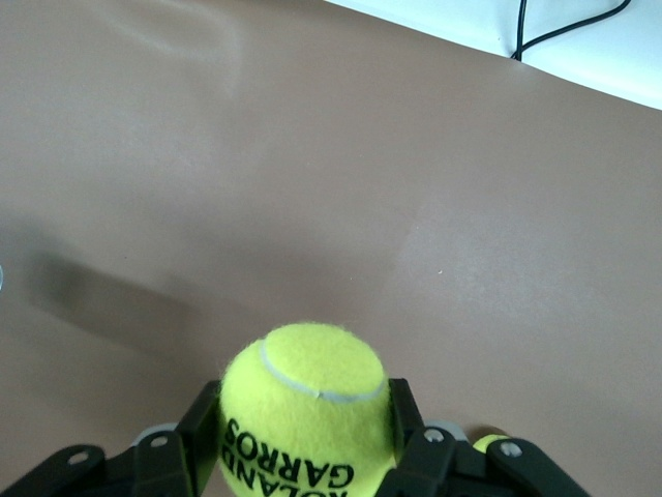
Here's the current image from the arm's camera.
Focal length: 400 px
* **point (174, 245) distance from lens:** 529 millimetres.
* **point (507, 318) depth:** 468 millimetres.
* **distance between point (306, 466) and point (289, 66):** 499 millimetres.
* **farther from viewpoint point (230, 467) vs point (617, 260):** Point (617, 260).
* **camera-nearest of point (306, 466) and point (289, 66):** Point (306, 466).
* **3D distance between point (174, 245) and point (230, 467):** 448 millimetres.
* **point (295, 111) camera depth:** 509 millimetres.
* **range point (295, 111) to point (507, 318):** 363 millimetres.
